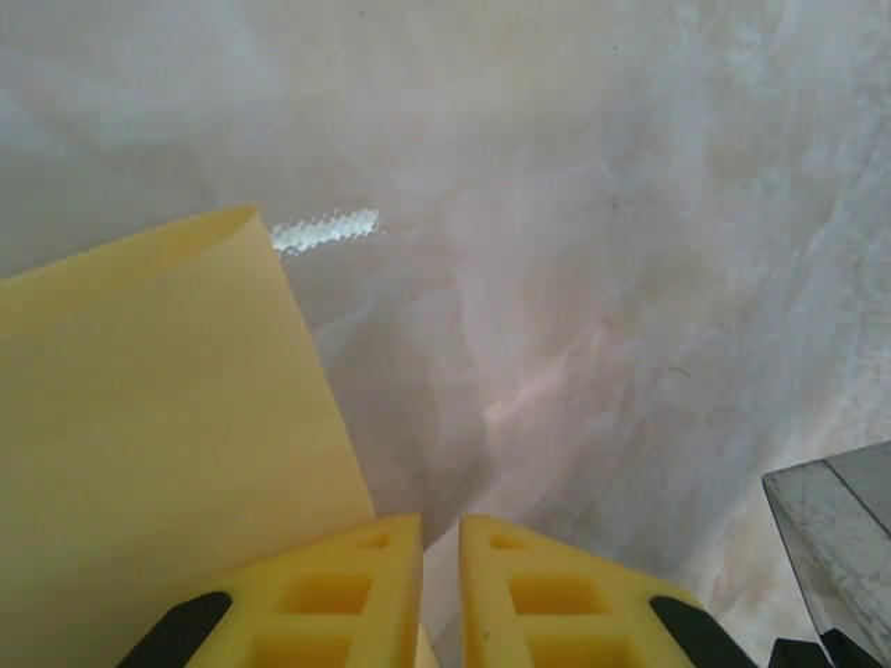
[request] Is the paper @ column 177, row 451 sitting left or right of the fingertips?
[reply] left
